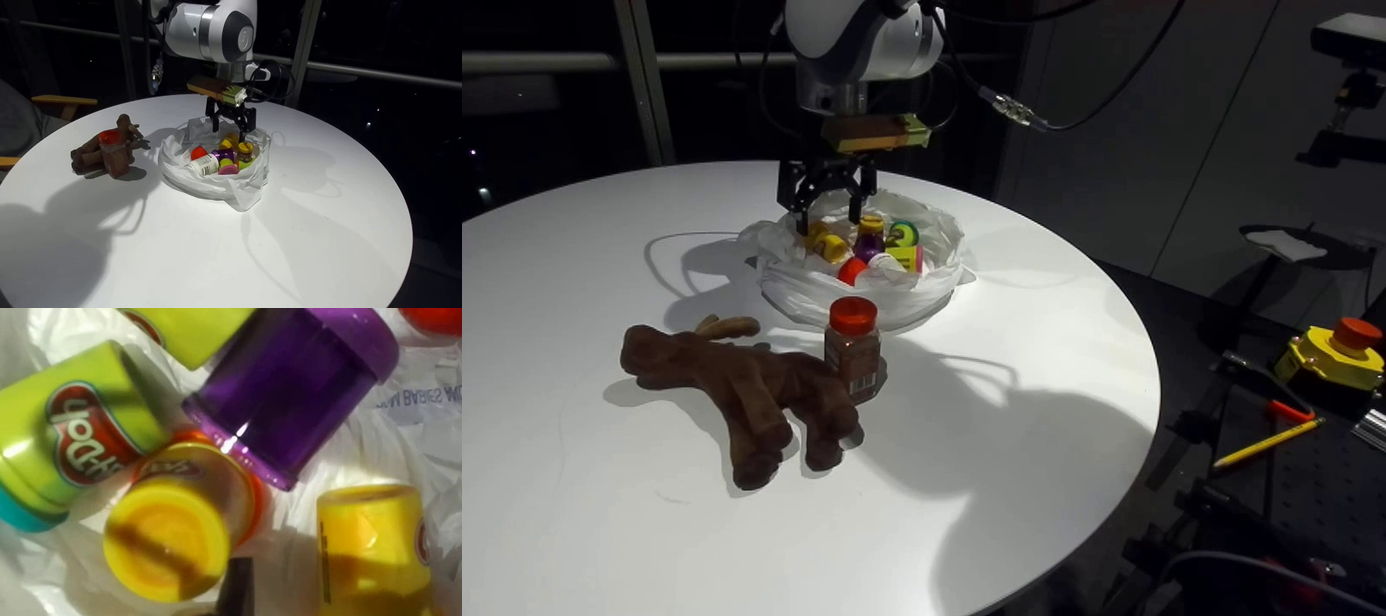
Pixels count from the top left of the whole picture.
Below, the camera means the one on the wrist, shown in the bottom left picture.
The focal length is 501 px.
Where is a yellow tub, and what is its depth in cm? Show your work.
Location: (372, 565)
Edge pixels: (319, 583), (431, 572)
Size in pixels = sqrt((431 - 319)**2 + (583 - 572)**2) = 113 px
Physical size ~ 4.0 cm
Distance from the camera = focal length * physical size / size in pixels = 501 * 4.0 / 113 = 17.7 cm
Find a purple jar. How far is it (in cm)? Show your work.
Location: (293, 380)
Edge pixels: (241, 329), (345, 419)
Size in pixels = sqrt((345 - 241)**2 + (419 - 329)**2) = 138 px
Physical size ~ 4.1 cm
Distance from the camera = focal length * physical size / size in pixels = 501 * 4.1 / 138 = 14.9 cm
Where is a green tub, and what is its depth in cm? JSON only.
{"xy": [19, 441], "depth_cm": 14.5}
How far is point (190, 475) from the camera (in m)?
0.149
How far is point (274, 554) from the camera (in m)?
0.198
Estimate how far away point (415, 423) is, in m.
0.181
